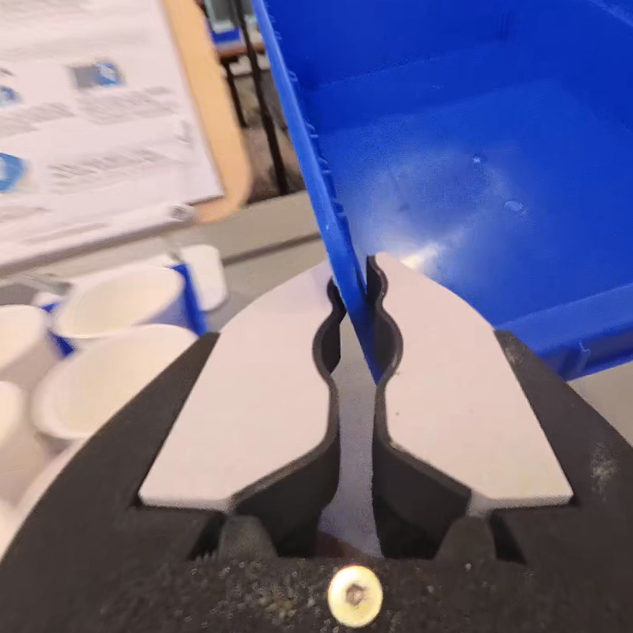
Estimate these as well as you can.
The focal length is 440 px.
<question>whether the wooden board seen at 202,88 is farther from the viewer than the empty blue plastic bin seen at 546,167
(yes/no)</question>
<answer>yes</answer>
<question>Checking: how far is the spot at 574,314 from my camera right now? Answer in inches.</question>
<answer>around 4.9 inches</answer>
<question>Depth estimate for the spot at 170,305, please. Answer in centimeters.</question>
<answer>around 33.4 centimeters</answer>
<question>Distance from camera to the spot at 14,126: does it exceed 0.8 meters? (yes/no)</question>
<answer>no</answer>
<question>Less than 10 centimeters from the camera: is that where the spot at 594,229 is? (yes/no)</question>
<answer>no</answer>
